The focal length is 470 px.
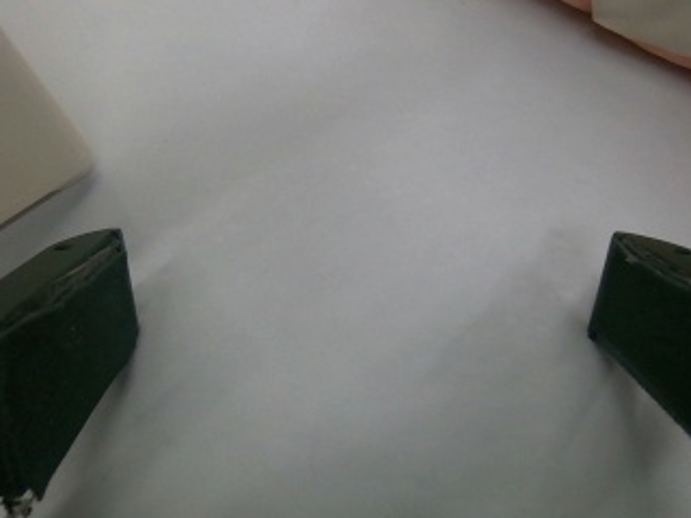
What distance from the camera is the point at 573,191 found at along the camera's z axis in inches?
4.41

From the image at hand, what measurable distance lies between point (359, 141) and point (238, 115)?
3.1cm

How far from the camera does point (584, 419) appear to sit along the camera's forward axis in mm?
91

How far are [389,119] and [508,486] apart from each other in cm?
8.5

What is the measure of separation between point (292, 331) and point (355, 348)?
13 millimetres

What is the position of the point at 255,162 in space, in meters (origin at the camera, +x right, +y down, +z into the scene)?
(-0.021, -0.023, 0.110)

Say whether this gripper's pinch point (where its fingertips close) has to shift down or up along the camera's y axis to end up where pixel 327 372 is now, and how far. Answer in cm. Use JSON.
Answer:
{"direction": "down", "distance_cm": 2.0}

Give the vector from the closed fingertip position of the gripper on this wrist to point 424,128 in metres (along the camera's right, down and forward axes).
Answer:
(0.013, -0.034, 0.005)

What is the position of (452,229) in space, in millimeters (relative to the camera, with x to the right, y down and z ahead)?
(24, -7, 106)

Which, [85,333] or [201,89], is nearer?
[85,333]

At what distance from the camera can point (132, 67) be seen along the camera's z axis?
0.392ft

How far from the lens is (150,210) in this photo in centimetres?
10.4

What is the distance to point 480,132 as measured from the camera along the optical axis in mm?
117

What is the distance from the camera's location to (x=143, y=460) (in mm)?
83

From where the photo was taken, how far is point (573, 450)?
89 mm

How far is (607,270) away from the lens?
0.080 m

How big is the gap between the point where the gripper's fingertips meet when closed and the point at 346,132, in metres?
0.034

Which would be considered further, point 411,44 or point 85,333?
point 411,44

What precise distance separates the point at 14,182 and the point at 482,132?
105 mm

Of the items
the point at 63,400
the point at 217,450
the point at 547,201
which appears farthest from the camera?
the point at 547,201

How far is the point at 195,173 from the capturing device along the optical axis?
10.8 cm

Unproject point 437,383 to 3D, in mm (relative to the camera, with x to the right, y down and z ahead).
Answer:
(18, 24, 92)

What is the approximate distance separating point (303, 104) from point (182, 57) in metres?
0.036

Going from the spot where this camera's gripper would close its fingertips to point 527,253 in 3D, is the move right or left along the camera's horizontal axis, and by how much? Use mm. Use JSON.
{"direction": "right", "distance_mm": 33}

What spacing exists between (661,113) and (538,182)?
0.140 feet

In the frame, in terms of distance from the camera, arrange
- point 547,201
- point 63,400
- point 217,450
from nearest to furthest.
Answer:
point 63,400
point 217,450
point 547,201

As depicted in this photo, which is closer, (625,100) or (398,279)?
(398,279)
